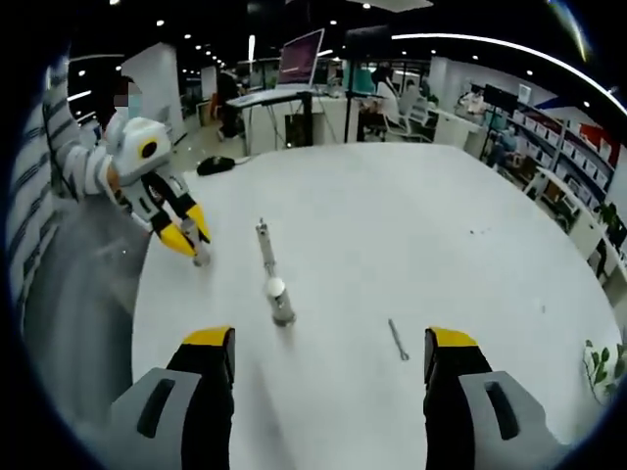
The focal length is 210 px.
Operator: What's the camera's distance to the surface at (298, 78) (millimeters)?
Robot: Somewhere near 568 mm.
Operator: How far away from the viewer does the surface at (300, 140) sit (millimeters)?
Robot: Roughly 2094 mm.
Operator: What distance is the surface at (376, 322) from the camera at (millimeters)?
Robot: 210 mm, roughly.
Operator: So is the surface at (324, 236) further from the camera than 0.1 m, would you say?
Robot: Yep
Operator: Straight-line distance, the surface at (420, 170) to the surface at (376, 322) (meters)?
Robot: Estimated: 0.466 m.
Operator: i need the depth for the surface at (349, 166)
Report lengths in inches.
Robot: 19.5 in, roughly.
